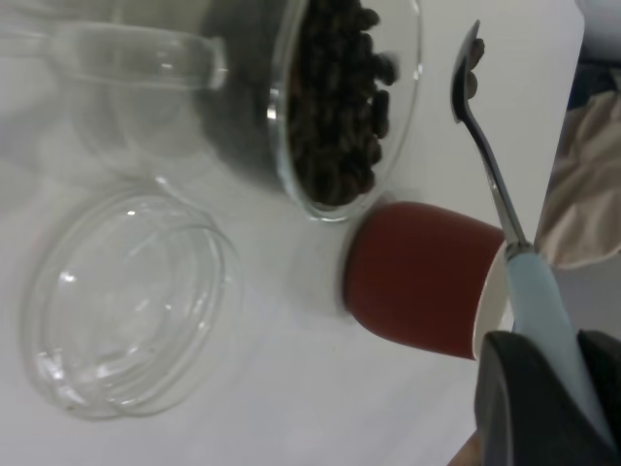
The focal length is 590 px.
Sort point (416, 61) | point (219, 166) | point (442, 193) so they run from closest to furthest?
point (219, 166) < point (416, 61) < point (442, 193)

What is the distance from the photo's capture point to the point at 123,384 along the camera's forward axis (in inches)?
9.49

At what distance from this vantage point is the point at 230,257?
27.9 centimetres

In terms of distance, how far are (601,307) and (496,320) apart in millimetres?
911

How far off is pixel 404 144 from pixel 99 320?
0.839ft

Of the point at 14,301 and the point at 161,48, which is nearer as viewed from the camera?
the point at 14,301

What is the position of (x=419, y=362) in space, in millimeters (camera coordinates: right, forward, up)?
(97, 563, -116)

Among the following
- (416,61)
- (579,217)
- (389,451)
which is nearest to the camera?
(416,61)

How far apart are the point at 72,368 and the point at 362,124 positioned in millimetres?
136

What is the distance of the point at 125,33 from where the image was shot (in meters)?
0.20

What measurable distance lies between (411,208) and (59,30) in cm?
24.8

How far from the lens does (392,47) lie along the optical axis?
36.5 cm

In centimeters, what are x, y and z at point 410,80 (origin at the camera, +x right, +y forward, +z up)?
(6.3, 40.1, 10.8)

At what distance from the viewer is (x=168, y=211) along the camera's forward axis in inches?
9.38

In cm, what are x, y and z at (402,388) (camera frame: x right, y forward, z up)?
(7.7, 53.8, -13.4)

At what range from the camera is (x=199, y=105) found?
0.777 feet

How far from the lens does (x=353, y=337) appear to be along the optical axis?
42.1 cm

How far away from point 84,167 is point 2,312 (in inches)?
2.09

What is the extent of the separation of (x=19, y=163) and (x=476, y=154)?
0.45m

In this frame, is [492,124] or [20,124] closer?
[20,124]

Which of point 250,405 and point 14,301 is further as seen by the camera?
point 250,405

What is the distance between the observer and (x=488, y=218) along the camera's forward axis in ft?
2.10

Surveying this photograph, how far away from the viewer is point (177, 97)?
227 mm
